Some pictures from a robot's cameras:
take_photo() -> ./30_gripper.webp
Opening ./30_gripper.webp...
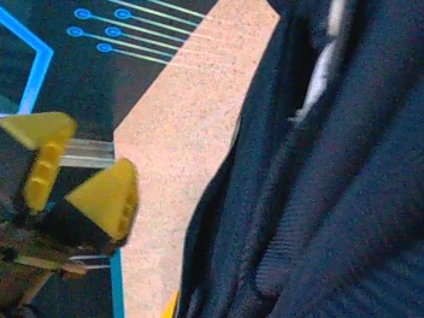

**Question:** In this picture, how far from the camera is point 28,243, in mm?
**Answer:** About 301 mm

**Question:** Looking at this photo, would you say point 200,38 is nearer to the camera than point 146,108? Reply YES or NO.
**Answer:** YES

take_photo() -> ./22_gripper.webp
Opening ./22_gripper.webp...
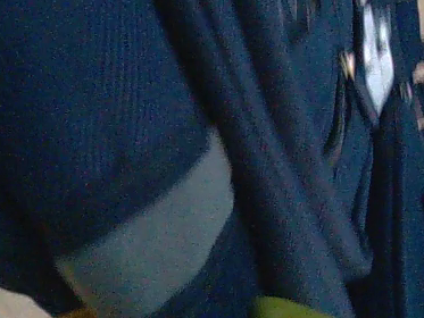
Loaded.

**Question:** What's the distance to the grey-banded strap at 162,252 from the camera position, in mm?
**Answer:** About 68 mm

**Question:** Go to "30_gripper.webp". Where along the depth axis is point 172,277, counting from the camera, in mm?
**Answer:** About 607 mm

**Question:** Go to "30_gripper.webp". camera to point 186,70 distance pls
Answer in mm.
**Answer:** About 612 mm

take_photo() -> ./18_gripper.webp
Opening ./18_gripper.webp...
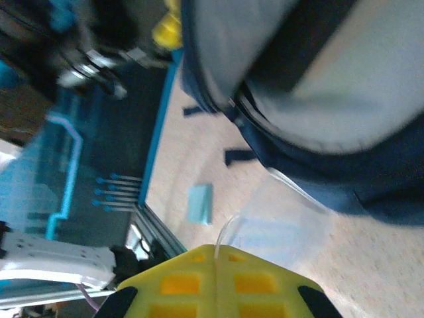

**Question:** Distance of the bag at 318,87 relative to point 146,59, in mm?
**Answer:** About 194 mm

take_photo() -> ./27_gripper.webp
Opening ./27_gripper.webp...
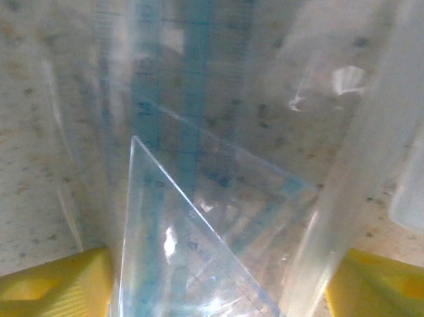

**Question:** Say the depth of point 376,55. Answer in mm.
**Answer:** About 61 mm

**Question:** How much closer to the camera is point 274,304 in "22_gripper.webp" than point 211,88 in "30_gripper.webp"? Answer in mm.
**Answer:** 464 mm

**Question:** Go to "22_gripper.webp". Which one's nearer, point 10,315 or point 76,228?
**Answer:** Point 76,228

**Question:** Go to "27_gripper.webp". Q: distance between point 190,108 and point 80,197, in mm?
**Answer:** About 45 mm

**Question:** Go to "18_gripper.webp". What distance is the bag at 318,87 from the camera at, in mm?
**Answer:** About 300 mm

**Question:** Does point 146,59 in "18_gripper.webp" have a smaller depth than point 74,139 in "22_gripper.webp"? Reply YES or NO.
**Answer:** NO

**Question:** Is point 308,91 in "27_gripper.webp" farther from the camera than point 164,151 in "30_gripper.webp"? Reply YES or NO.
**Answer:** NO

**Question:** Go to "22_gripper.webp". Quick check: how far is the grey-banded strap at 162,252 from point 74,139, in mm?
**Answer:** About 22 mm

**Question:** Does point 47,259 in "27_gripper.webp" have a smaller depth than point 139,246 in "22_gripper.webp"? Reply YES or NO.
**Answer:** NO

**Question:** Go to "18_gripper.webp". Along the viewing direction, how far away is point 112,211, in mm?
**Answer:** About 852 mm

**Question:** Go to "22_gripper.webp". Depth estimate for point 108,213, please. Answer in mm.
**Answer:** About 64 mm

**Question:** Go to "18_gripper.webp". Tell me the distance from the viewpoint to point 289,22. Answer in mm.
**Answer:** About 324 mm

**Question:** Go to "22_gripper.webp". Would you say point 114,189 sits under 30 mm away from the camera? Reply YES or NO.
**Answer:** NO

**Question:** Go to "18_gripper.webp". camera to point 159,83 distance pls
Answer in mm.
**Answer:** About 834 mm

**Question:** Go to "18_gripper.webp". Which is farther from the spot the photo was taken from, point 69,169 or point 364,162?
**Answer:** Point 69,169

